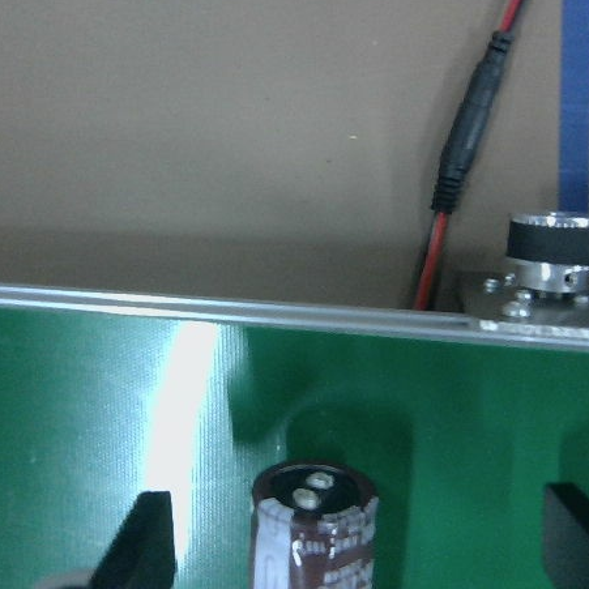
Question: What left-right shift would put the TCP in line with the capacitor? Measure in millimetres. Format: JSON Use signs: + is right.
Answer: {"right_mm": -10}

